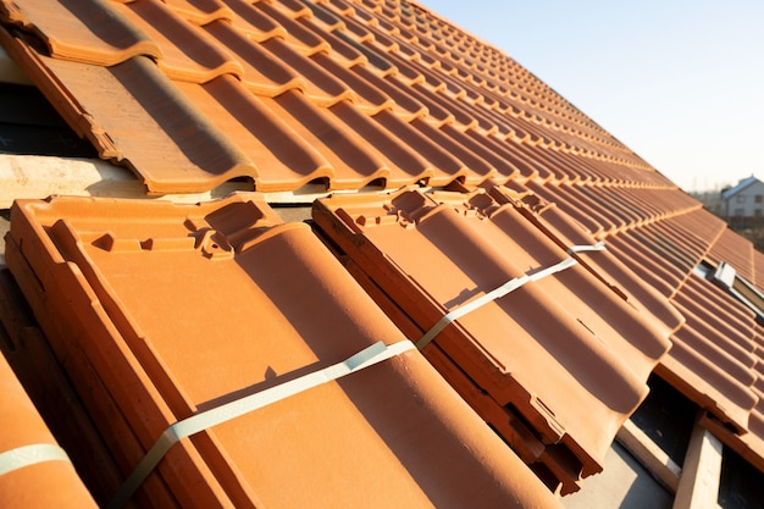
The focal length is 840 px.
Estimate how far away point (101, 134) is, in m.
0.82
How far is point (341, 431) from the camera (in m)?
0.68
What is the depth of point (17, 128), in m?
0.87
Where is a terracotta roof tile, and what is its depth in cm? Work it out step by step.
Location: (529, 316)
Opposite edges: (333, 197), (634, 407)
Apparent size = sqrt((634 - 333)^2 + (407 - 197)^2) = 367 px
Real size ≈ 41.7 cm
Distance from the camera = focal length * real size / apparent size = 840 * 41.7 / 367 = 95.4 cm
